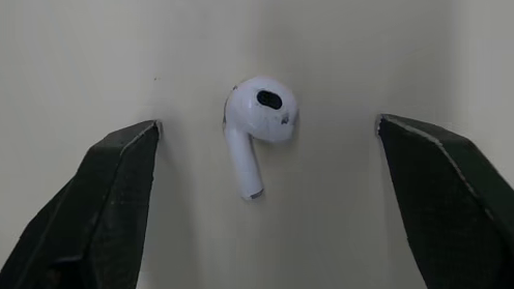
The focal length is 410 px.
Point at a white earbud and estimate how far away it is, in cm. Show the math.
Location: (260, 107)
Opposite edges: (234, 166), (278, 81)
Size in pixels = √((278 - 234)² + (166 - 81)²) = 96 px
Physical size ≈ 2.4 cm
Depth = focal length × physical size / size in pixels = 410 × 2.4 / 96 = 10.2 cm
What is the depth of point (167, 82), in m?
0.102
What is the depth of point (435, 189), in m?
0.074
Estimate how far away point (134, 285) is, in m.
0.079
